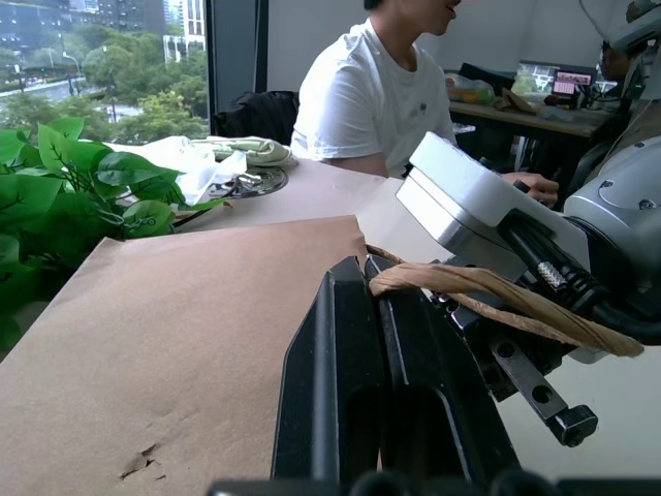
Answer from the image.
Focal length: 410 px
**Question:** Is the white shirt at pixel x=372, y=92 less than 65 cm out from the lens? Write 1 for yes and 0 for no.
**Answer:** 0

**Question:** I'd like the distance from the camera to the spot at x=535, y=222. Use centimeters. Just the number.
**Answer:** 13

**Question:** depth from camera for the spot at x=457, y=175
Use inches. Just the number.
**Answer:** 5

